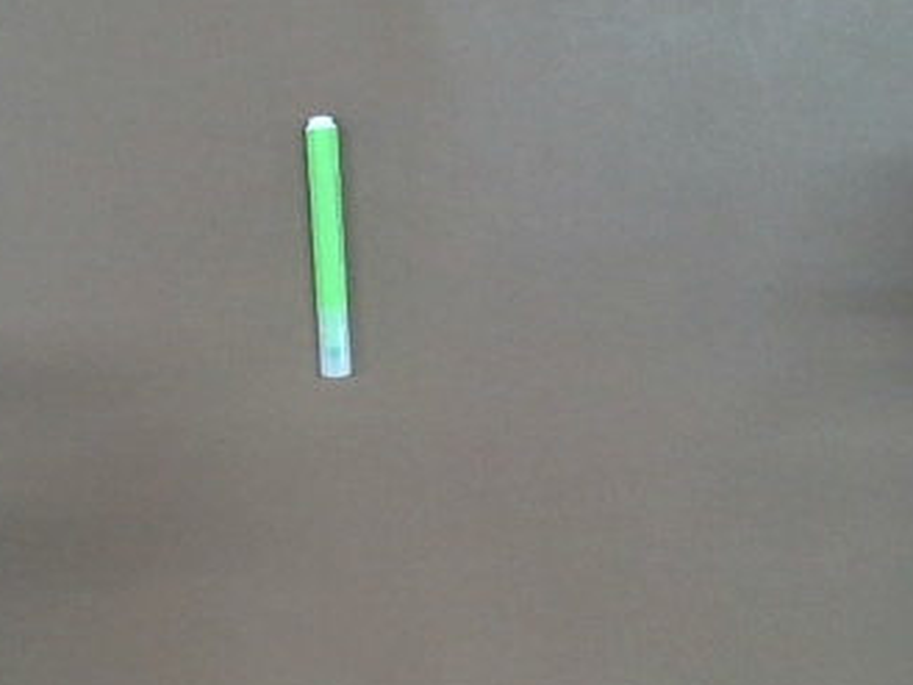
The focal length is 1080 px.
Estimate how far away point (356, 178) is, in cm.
54.8
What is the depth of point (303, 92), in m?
0.542
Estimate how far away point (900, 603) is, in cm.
57.2
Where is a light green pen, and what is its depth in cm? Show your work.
Position in the image: (320, 131)
Opposite edges: (321, 117), (335, 374)
Apparent size = sqrt((335 - 321)**2 + (374 - 117)**2) = 257 px
True size ~ 13.2 cm
Depth = focal length * true size / apparent size = 1080 * 13.2 / 257 = 55.5 cm
